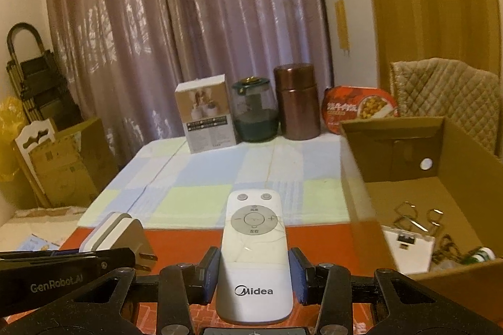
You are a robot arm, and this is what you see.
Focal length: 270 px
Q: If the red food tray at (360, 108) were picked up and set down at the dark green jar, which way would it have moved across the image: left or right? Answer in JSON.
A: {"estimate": "left"}
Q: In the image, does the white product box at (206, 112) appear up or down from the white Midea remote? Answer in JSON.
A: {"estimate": "up"}
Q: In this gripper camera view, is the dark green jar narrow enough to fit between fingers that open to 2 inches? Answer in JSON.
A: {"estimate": false}
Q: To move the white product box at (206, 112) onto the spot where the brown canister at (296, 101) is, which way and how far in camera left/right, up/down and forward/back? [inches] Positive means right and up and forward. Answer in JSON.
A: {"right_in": 9.2, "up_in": 0.9, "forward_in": -1.0}
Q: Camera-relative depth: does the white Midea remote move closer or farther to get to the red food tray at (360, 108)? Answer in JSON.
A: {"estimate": "farther"}
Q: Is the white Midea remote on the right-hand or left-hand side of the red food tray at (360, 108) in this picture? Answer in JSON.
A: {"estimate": "left"}
